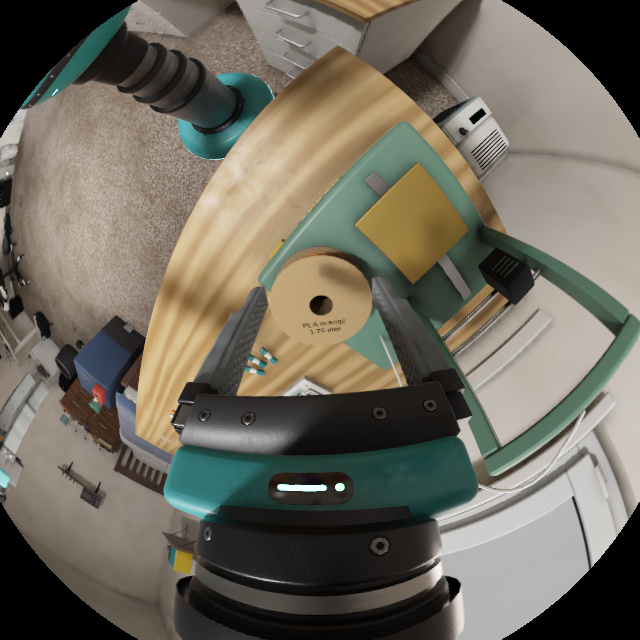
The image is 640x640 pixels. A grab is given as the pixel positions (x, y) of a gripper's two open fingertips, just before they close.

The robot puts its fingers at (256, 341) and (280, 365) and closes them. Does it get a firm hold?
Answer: Yes

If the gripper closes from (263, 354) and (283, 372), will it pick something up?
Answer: No

